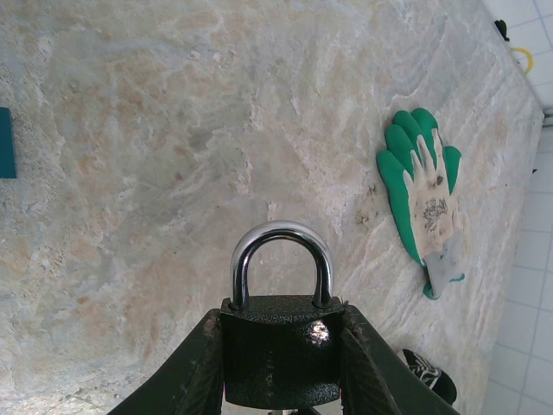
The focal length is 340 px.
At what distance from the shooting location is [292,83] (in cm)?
27.6

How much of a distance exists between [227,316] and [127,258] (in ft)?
0.471

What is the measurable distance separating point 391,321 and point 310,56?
0.931 ft

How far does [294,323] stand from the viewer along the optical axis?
0.292 feet

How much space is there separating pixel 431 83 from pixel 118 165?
35.5cm

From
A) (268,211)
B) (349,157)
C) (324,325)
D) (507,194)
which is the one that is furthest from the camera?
(507,194)

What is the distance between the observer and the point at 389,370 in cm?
6.1

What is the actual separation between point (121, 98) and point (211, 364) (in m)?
0.181

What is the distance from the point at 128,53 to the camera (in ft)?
0.669

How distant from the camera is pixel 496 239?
1.694ft

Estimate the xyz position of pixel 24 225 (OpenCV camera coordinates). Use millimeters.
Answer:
(-134, 9, 179)

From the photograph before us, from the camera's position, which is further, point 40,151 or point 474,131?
point 474,131

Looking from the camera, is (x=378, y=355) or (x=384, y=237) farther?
(x=384, y=237)

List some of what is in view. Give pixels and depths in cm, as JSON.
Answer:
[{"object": "black lock", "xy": [278, 367], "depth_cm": 8.9}, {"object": "table", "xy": [129, 130], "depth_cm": 20.7}]

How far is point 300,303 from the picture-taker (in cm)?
9.8

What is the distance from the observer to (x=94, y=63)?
19.4 centimetres

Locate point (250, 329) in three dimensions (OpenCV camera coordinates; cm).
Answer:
(-0.7, 3.2, 8.9)

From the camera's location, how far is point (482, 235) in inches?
19.23
